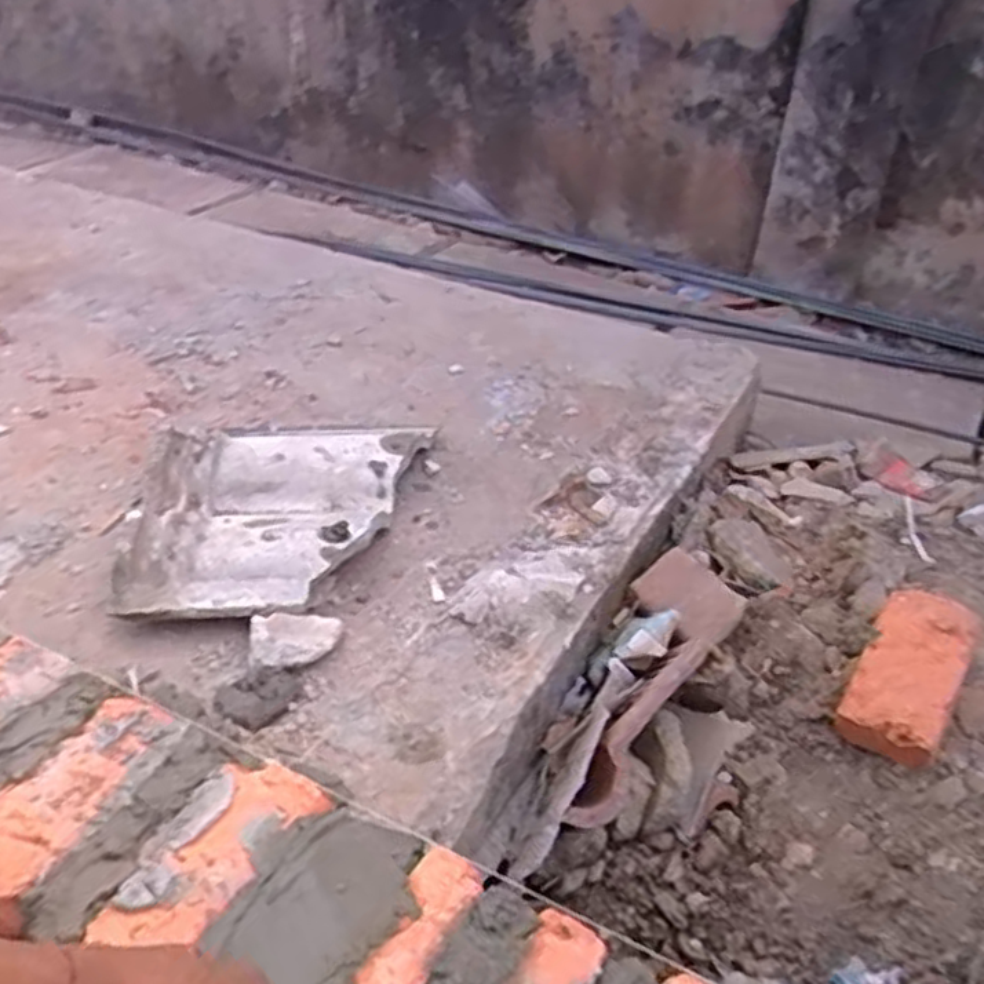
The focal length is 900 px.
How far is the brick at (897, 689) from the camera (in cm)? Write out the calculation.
Endpoints: (940, 595), (877, 754)
Real span ~ 15.2 cm
Span in the image = sqrt((940 - 877)**2 + (754 - 595)**2) = 171 px
Depth = focal length * real span / span in the image = 900 * 15.2 / 171 = 80.0 cm
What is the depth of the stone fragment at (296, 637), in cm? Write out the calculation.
Endpoints: (249, 635), (341, 638)
Real span ~ 7.6 cm
Span in the image = sqrt((341 - 249)**2 + (638 - 635)**2) = 92 px
Depth = focal length * real span / span in the image = 900 * 7.6 / 92 = 74.3 cm
